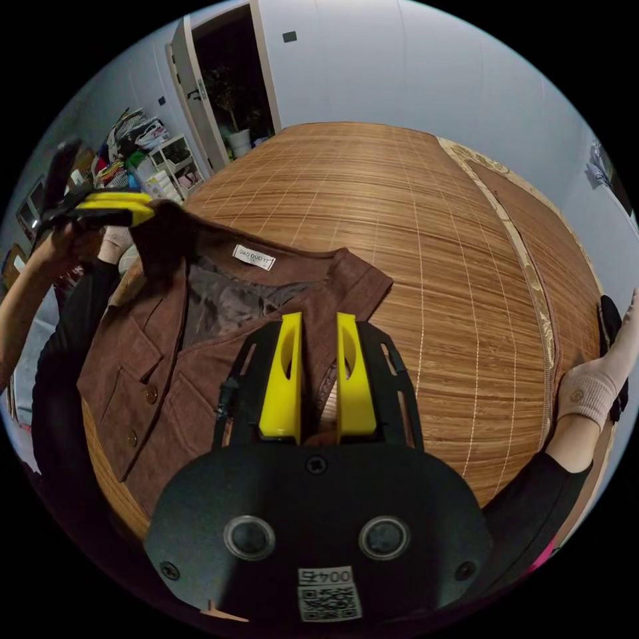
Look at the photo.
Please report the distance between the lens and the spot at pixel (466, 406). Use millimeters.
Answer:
164 millimeters
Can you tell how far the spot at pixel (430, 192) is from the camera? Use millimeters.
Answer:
334 millimeters
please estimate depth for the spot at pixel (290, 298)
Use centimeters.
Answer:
23 centimeters
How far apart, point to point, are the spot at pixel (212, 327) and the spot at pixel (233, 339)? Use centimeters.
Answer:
4 centimeters
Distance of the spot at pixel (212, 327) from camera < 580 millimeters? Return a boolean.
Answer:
true
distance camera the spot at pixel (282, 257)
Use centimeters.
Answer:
27 centimeters
